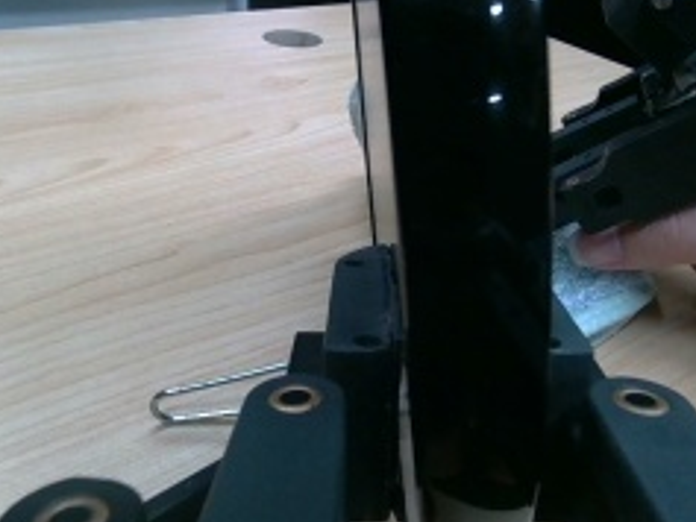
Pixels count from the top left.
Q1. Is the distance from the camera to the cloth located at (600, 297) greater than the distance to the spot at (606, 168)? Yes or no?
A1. Yes.

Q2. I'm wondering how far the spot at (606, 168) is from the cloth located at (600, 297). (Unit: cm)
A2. A straight line from the cloth located at (600, 297) to the spot at (606, 168) would be 5.6 cm long.

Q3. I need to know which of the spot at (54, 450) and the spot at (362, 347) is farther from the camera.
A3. Looking at the spot at (54, 450) and the spot at (362, 347), the one further back is the spot at (54, 450).

